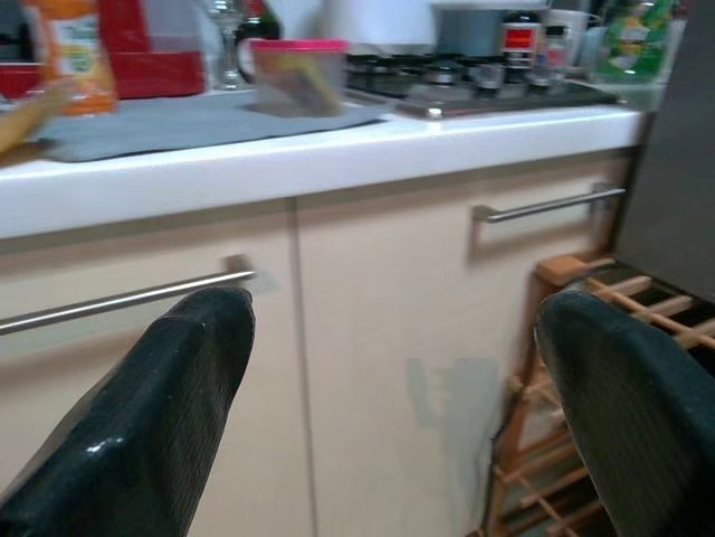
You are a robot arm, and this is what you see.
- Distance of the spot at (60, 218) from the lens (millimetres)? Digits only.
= 270
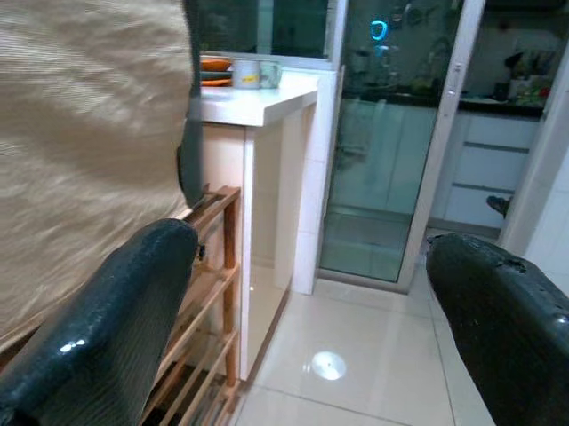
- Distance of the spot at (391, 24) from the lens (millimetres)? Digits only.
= 1083
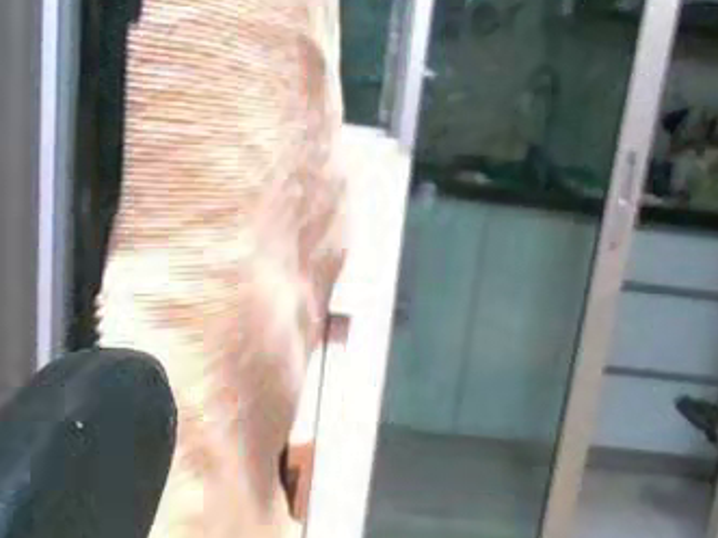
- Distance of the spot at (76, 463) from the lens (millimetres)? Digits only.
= 75
